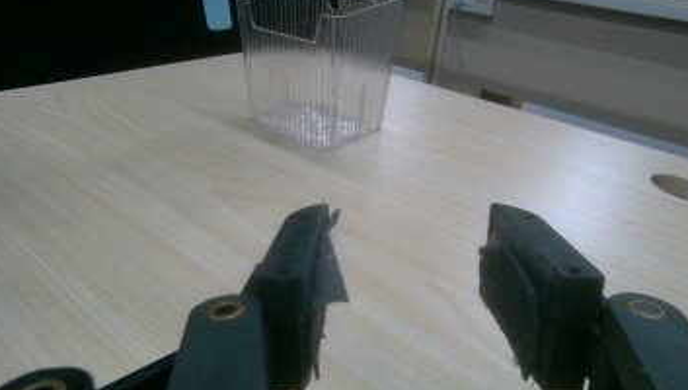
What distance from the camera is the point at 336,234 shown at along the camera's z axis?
0.850 feet

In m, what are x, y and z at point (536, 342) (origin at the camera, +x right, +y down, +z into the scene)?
(0.035, 0.027, 0.074)

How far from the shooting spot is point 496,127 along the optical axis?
43.6 cm

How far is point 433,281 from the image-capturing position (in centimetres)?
22.8

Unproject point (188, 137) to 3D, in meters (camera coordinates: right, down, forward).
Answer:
(-0.128, -0.047, 0.361)

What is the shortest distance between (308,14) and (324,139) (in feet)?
0.46

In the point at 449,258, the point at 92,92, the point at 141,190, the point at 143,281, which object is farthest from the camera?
the point at 92,92

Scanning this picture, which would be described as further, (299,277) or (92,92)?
(92,92)

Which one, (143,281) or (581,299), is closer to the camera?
(581,299)

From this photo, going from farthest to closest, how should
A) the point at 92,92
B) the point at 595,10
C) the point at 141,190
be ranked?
the point at 595,10
the point at 92,92
the point at 141,190

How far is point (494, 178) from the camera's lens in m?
0.34

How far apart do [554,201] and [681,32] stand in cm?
138.7

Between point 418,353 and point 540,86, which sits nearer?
point 418,353

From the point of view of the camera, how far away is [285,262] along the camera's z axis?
77 millimetres

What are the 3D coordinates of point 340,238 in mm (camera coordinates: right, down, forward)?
(-2, 27, 256)

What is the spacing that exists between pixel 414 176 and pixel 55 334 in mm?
241

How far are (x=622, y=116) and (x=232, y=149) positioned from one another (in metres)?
1.56

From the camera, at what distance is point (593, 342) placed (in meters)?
0.07

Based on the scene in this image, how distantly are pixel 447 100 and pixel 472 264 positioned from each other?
0.30 meters

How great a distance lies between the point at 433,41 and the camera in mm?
1708

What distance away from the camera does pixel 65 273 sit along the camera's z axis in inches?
8.57

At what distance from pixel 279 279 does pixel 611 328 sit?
0.05 meters

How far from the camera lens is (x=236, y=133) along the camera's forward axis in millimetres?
375
